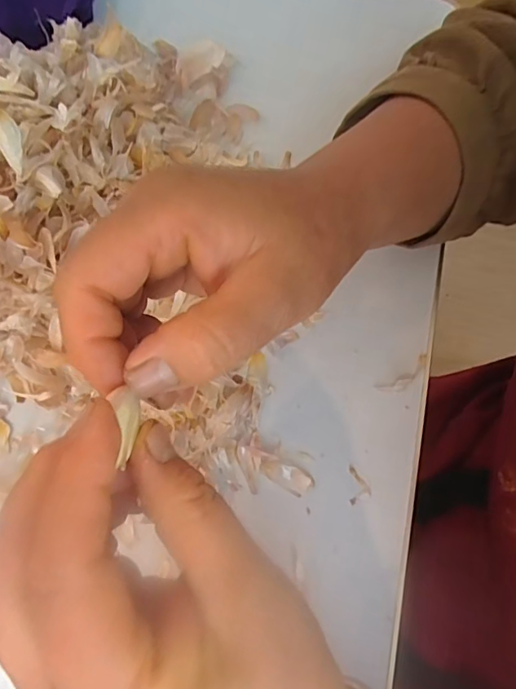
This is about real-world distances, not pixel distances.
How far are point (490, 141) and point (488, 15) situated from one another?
2.72 inches

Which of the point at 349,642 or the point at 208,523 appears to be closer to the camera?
the point at 208,523

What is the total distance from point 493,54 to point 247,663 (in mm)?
278

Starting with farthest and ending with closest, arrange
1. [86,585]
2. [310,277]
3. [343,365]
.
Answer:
[343,365] > [310,277] > [86,585]

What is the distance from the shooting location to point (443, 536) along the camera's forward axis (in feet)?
1.393

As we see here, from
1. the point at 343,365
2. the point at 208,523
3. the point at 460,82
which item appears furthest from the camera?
the point at 343,365

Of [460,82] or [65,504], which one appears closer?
[65,504]

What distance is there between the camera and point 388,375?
0.981ft

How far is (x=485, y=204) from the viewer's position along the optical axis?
0.276 metres

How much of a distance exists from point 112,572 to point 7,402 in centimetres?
18.6

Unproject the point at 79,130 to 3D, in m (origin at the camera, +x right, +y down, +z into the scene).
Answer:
(-0.102, -0.120, 0.275)

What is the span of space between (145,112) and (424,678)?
48.8cm

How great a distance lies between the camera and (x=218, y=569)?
0.140 meters

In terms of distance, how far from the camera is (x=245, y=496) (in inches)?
10.62

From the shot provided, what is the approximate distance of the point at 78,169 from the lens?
0.279m

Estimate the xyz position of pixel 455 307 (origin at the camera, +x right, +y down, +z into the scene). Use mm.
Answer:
(424, -76, 1114)

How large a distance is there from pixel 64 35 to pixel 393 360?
0.280m

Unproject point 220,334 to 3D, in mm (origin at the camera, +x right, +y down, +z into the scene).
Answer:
(-12, -3, 154)

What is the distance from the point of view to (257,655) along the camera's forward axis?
0.450 feet

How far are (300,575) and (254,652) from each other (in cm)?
13.1

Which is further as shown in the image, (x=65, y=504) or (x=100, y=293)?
(x=100, y=293)

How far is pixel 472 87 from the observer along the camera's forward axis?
0.251m

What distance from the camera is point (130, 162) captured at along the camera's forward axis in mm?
299
